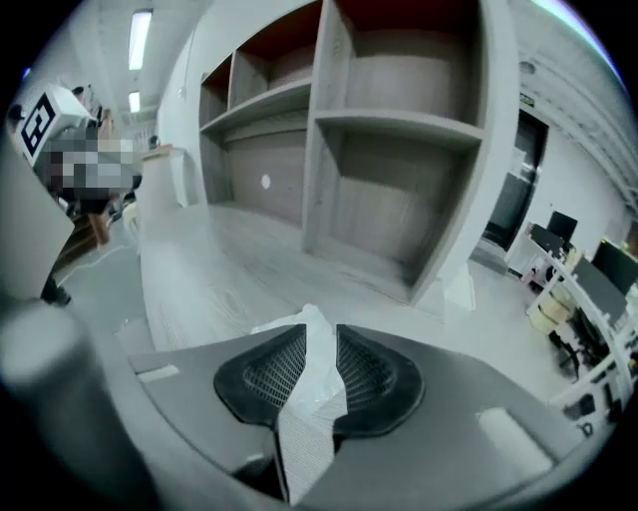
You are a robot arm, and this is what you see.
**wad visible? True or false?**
True

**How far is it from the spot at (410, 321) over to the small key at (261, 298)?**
This photo doesn't show any small key.

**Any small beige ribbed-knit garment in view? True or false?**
False

